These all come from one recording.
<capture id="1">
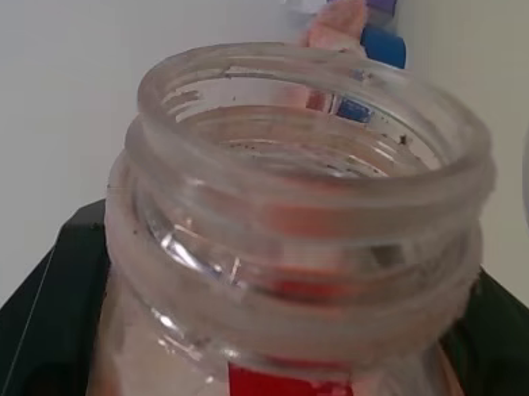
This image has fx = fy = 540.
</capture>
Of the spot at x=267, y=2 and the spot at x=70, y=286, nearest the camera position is the spot at x=70, y=286.
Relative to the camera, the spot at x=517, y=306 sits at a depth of 0.078 m.
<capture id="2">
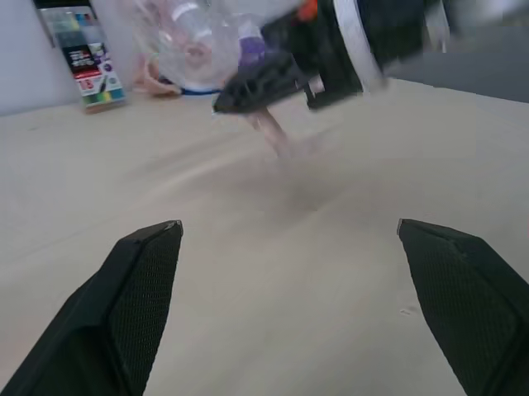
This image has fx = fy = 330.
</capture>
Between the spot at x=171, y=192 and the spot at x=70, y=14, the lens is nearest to the spot at x=171, y=192.
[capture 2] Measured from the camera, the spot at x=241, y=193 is 0.308 m away.
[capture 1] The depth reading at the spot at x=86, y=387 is 0.064 m.
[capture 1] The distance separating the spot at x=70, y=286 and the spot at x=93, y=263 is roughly 0.004 m.
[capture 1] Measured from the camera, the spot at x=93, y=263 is 0.068 m away.
